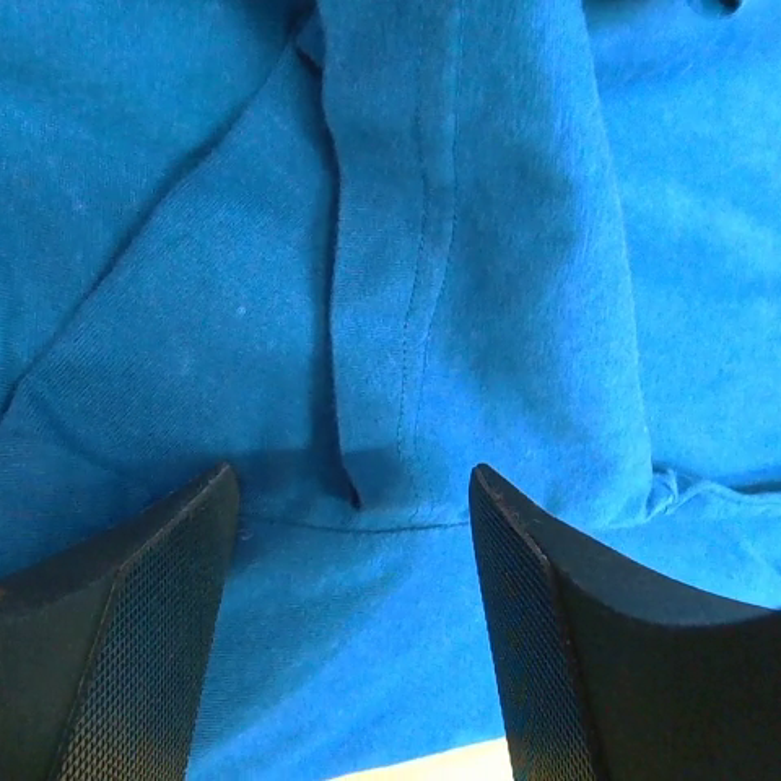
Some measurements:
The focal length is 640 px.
Would a 1.9 centimeters advance of the TCP along its approach vector fall short of the blue fabric located at x=358, y=251? Yes or no? yes
Within 2 centimeters, is the end effector aimed at the blue fabric located at x=358, y=251? Yes or no? no
